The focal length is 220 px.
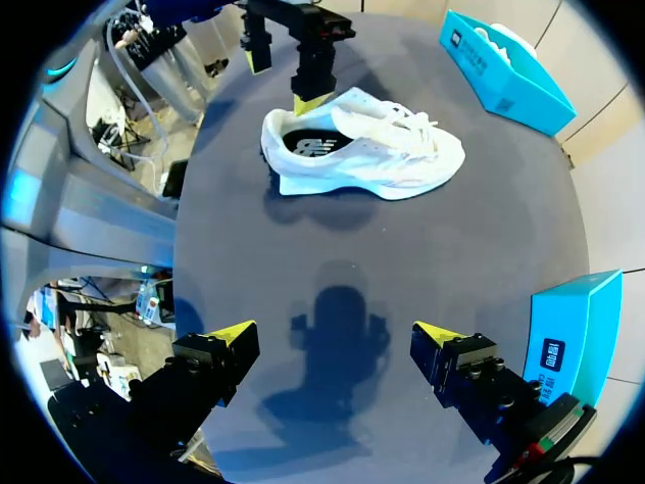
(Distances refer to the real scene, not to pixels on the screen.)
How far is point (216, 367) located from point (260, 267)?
23.7 centimetres

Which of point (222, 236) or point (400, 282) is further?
point (222, 236)

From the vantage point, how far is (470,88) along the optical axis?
329 mm

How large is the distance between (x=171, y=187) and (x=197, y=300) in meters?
0.82

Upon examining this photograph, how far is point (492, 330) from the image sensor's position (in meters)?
0.24

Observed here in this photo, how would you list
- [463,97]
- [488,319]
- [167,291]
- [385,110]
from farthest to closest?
[167,291] → [463,97] → [488,319] → [385,110]

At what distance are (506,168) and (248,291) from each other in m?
0.51

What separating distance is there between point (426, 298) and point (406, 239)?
89 mm

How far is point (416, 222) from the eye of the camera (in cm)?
28.8

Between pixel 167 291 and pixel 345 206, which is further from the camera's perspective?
pixel 167 291

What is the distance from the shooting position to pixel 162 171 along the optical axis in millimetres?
1322

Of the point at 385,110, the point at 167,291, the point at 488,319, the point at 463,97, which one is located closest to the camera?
the point at 385,110

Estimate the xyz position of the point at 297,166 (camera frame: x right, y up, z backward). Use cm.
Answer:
(-3.0, 8.7, -23.7)

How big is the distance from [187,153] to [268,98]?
1377 mm

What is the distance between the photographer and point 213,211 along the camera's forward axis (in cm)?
32.5

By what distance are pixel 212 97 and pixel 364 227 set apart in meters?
0.48

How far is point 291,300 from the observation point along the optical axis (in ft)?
0.94

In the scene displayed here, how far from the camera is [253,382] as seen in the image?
27.0 centimetres

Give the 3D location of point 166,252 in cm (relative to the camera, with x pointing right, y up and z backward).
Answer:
(-55.3, -3.4, -61.6)

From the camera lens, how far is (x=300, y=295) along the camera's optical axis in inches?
11.31

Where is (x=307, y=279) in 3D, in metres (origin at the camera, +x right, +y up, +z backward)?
(-0.020, -0.051, -0.290)

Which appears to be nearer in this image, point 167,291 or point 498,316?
point 498,316

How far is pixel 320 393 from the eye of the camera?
25.8 cm
